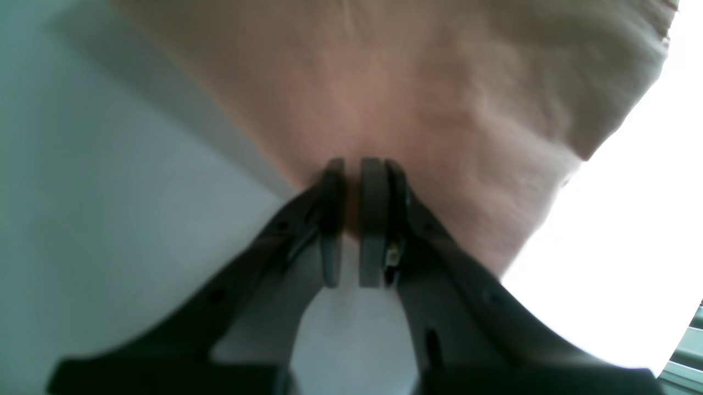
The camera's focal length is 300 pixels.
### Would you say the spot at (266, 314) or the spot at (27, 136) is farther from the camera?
the spot at (27, 136)

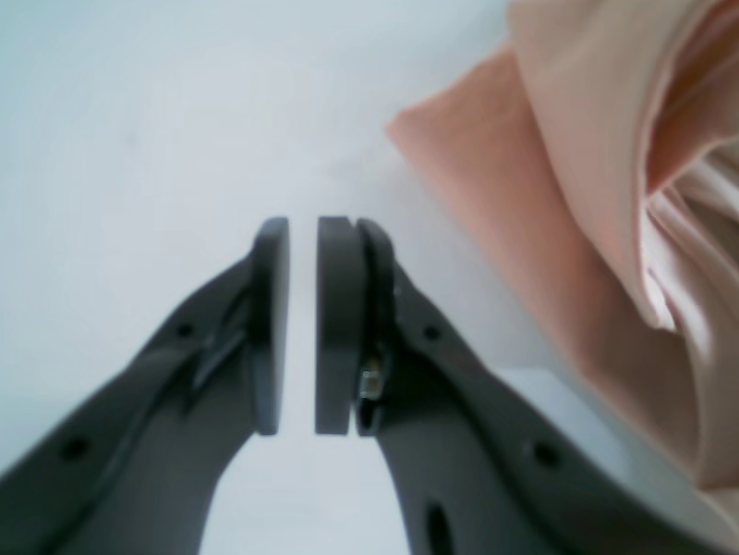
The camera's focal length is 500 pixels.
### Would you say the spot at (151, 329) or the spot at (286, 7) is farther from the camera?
the spot at (286, 7)

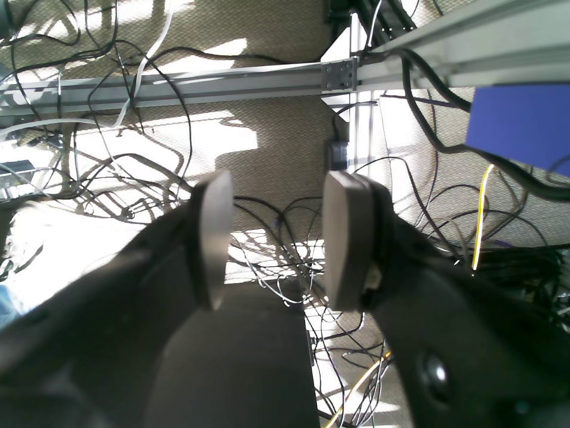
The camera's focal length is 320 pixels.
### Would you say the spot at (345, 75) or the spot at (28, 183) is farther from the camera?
the spot at (28, 183)

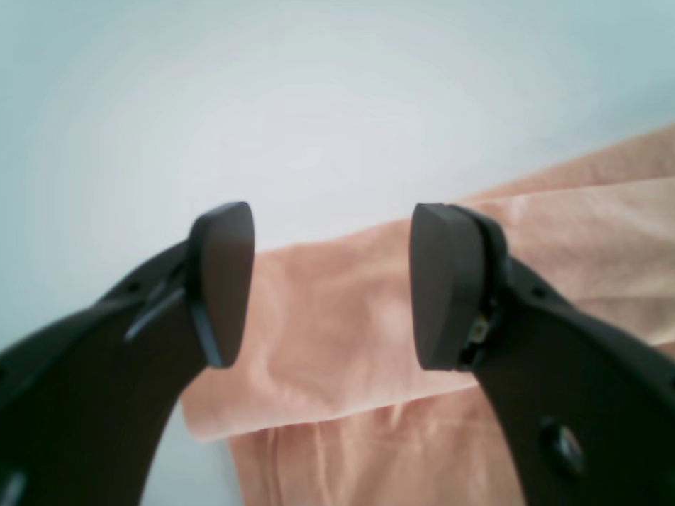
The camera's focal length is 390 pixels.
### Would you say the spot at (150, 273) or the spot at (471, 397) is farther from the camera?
the spot at (471, 397)

